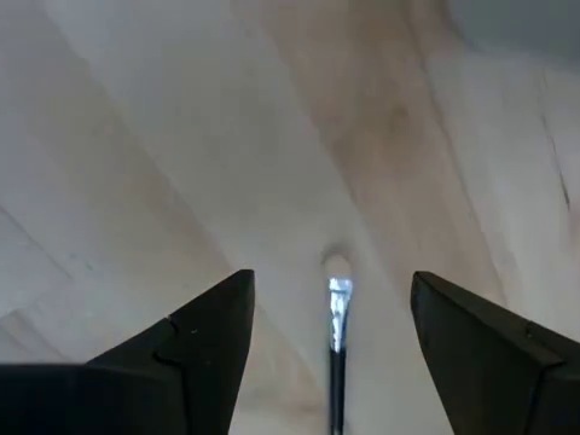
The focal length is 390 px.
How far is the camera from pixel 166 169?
0.114m

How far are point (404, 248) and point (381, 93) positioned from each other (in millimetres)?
53

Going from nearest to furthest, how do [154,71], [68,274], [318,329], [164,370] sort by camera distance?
[164,370]
[154,71]
[68,274]
[318,329]

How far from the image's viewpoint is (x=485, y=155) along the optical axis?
0.407ft

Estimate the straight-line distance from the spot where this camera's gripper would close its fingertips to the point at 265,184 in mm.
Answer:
37

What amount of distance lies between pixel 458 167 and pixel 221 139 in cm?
7.5

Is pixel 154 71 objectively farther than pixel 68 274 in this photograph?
No

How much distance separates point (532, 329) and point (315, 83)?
0.079 m

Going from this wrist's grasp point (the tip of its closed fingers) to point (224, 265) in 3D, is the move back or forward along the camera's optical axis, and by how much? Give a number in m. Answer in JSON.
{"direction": "forward", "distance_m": 0.021}

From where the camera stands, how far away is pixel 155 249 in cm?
12.5

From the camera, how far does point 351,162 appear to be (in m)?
0.120

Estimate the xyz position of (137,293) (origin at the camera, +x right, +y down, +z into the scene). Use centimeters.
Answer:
(-5.0, 2.5, 13.0)

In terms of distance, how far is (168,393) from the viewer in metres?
0.054

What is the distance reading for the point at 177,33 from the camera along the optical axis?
0.100 metres

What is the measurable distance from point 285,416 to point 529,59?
156 millimetres

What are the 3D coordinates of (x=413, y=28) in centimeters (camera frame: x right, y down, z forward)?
(3.4, -5.2, 10.6)

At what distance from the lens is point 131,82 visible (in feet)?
0.341

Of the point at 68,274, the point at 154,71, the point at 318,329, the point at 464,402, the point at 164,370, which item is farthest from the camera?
the point at 318,329

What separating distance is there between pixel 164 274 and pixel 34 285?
1.59 inches

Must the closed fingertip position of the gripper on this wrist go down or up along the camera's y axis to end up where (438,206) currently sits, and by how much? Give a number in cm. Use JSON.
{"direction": "up", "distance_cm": 2.3}

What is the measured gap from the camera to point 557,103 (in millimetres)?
120

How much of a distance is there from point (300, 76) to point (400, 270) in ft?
0.244

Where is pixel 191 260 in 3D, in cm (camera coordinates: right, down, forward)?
(-3.2, 1.4, 12.8)

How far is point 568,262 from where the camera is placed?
0.482 feet

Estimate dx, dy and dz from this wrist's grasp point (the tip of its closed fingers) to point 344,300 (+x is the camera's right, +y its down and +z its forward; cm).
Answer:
(0.7, 1.1, 3.2)

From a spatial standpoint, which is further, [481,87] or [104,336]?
[104,336]
